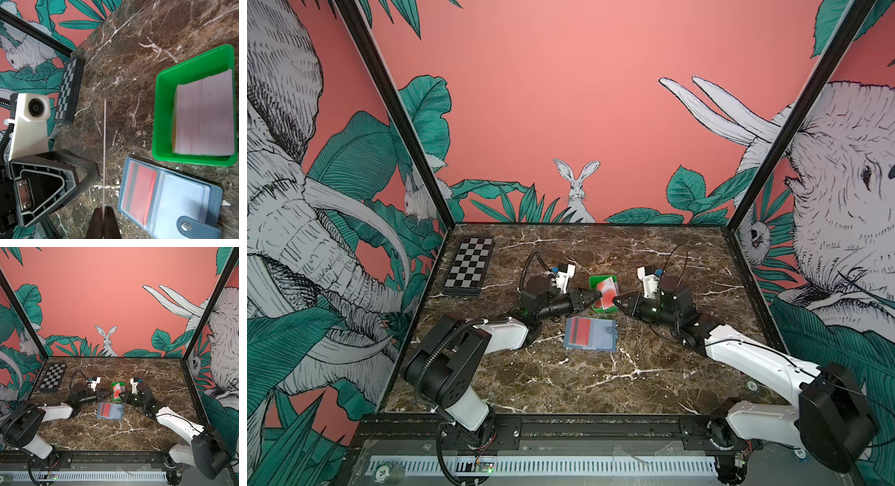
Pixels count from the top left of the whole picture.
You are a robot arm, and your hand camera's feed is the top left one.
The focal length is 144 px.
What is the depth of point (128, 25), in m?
0.392
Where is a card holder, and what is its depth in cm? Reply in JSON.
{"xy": [184, 199], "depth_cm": 20.2}
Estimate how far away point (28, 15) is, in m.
0.597
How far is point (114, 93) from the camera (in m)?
0.384
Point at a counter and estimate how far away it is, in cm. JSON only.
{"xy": [120, 66], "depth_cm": 38.9}
